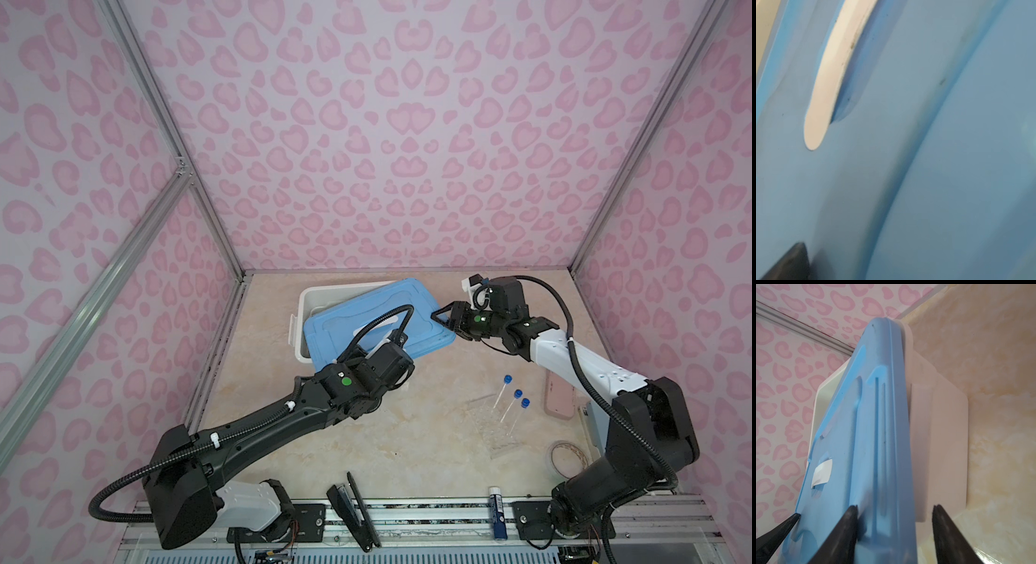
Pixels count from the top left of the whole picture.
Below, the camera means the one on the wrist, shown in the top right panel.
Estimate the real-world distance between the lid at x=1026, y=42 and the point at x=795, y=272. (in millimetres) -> I'd say 93 millimetres.
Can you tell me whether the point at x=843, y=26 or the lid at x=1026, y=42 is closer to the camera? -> It's the lid at x=1026, y=42.
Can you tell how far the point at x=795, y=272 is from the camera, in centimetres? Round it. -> Approximately 9 centimetres.
